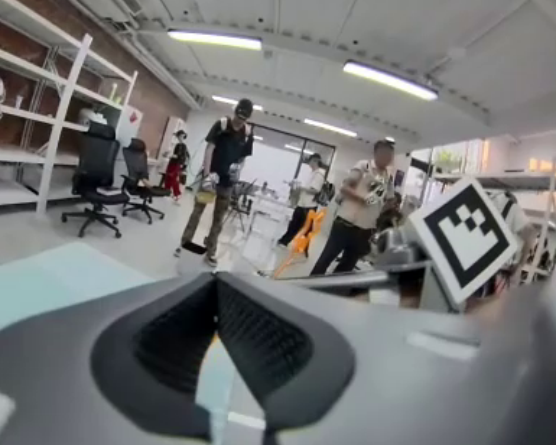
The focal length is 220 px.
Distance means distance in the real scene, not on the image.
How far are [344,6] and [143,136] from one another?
4.16m

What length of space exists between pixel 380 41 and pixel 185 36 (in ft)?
7.43

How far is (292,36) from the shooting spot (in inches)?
83.65

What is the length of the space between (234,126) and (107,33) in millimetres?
2524

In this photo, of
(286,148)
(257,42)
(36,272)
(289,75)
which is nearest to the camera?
(36,272)

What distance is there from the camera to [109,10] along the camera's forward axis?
1.24m

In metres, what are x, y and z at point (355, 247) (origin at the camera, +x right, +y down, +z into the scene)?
(0.761, 0.257, 2.240)

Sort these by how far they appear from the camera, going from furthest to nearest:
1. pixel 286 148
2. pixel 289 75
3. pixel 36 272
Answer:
pixel 286 148
pixel 289 75
pixel 36 272

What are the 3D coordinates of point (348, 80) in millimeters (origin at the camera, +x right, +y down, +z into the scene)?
(1199, -2052, 2943)

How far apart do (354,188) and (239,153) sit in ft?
3.87

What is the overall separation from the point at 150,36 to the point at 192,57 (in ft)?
2.76

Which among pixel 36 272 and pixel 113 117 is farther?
pixel 113 117

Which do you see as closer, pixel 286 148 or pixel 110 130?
pixel 110 130

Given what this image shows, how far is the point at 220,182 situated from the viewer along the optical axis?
212.5cm

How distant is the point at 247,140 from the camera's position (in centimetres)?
208.5

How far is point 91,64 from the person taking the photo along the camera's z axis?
4.856 feet

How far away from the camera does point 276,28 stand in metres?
1.99

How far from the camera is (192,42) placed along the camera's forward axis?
2.46 meters

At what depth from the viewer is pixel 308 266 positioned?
3490 millimetres

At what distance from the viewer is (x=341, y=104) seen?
3.97 m

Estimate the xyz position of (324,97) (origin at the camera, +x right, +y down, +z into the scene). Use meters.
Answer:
(0.997, -2.297, 3.829)

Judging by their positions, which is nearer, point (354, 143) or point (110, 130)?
point (110, 130)

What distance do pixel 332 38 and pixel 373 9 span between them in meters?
0.66
